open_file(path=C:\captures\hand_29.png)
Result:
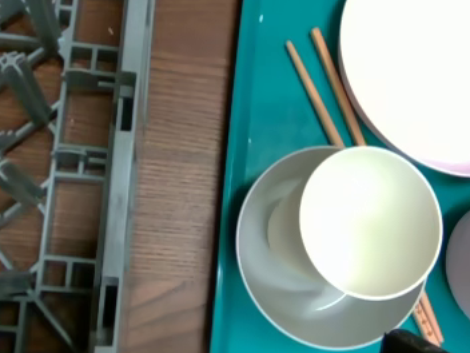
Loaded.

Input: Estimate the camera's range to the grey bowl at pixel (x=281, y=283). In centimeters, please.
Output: 28.8
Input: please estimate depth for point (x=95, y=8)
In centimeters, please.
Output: 30.6
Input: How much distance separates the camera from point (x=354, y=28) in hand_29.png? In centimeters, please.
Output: 33.9
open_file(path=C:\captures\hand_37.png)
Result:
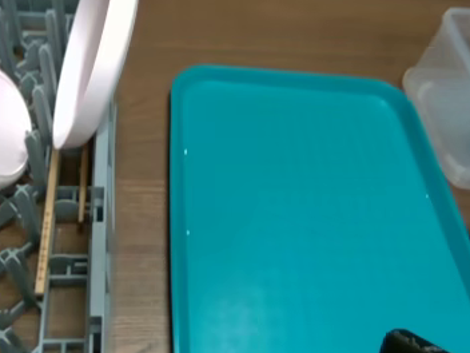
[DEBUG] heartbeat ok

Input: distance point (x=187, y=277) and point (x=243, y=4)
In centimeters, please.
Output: 43.3
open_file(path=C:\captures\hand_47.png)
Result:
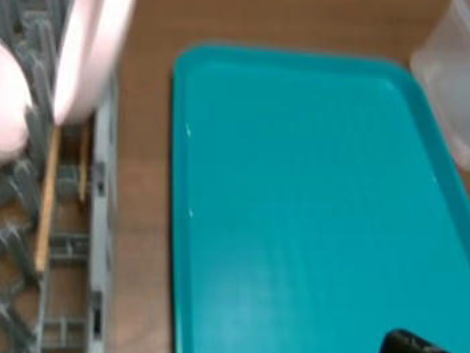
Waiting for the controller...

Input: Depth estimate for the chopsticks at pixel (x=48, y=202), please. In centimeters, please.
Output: 33.5
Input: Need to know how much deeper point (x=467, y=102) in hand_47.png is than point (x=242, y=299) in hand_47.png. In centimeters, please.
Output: 14.3
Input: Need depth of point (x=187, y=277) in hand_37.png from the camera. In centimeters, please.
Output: 38.6
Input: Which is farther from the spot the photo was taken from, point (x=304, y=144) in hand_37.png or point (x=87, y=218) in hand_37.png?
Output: point (x=304, y=144) in hand_37.png
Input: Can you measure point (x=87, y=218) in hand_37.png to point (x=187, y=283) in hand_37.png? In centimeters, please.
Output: 11.1
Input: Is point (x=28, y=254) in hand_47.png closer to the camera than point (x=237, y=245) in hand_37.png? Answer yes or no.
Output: Yes
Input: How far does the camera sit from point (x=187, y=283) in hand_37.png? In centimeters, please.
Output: 38.2
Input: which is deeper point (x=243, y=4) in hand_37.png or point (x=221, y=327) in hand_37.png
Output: point (x=243, y=4) in hand_37.png
